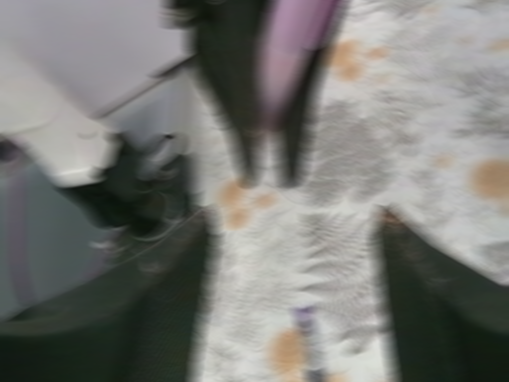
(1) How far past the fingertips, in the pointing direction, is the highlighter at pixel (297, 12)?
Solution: 2.4in
